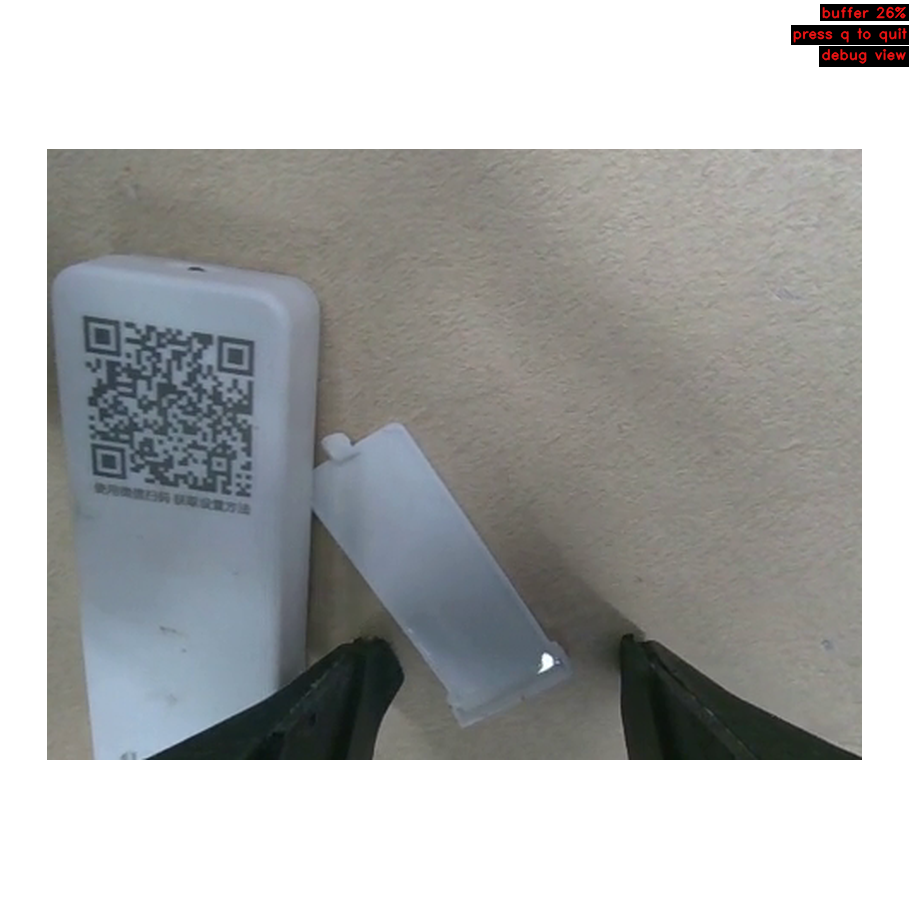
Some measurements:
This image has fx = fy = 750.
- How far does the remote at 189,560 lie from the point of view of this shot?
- 122 millimetres
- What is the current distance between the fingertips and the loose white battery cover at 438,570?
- 18 millimetres
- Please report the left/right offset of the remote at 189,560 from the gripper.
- 51 millimetres to the left
